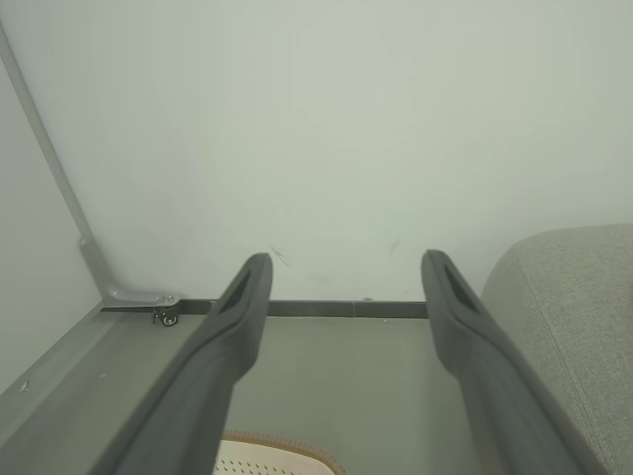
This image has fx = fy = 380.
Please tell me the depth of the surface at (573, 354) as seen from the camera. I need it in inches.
~12.2 inches
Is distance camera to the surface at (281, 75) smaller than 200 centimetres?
yes
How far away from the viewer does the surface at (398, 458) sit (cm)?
~59.5 centimetres
